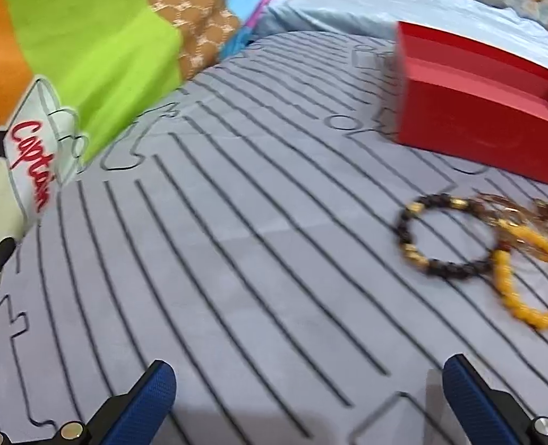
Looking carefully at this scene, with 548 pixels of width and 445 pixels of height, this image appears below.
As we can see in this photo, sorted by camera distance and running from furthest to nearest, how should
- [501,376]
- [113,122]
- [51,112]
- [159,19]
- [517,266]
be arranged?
[159,19]
[113,122]
[51,112]
[517,266]
[501,376]

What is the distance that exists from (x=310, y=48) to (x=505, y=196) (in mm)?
304

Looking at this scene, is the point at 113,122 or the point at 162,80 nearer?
the point at 113,122

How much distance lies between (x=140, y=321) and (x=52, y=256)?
0.08 m

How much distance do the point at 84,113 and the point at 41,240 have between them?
11.8cm

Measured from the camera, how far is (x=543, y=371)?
0.315ft

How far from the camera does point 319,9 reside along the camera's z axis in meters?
0.44

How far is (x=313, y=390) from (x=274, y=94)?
0.762ft

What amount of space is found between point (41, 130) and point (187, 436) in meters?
0.23

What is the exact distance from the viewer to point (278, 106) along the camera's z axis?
247 millimetres

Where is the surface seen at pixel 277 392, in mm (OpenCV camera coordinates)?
(0, 61, 106)

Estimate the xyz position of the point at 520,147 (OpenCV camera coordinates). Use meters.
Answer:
(0.162, -0.057, 0.170)

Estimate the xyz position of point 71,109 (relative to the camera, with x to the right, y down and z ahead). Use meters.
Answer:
(-0.163, -0.096, 0.216)

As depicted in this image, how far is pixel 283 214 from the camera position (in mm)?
167

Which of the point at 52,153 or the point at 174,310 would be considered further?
the point at 52,153

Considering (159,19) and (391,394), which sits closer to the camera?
(391,394)

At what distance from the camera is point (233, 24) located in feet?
1.22

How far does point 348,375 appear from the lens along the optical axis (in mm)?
108

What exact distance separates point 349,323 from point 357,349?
0.038 feet

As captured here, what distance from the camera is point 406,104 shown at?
0.18 meters

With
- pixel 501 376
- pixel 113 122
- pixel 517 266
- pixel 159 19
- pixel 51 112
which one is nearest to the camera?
pixel 501 376

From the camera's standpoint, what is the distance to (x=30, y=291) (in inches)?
5.49

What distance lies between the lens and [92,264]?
0.492 ft
